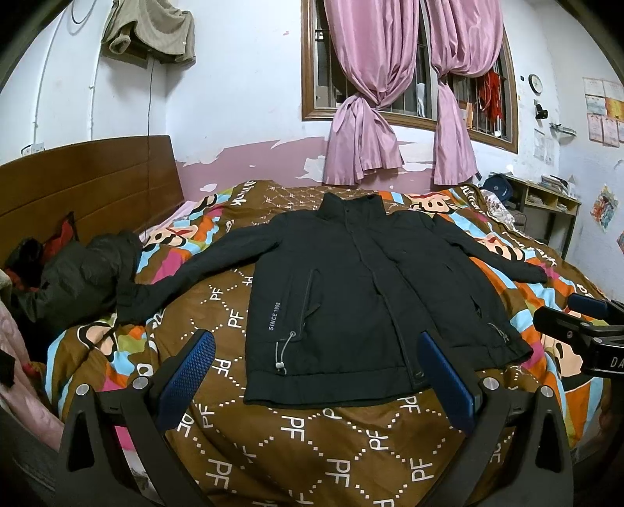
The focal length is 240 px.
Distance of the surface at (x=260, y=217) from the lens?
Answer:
837 mm
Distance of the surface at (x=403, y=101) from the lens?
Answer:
1262 mm
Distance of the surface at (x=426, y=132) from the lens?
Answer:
1291 mm
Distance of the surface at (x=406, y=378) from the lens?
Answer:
269 mm
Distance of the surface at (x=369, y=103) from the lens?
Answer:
1235 mm
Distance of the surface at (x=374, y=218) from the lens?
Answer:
767 mm
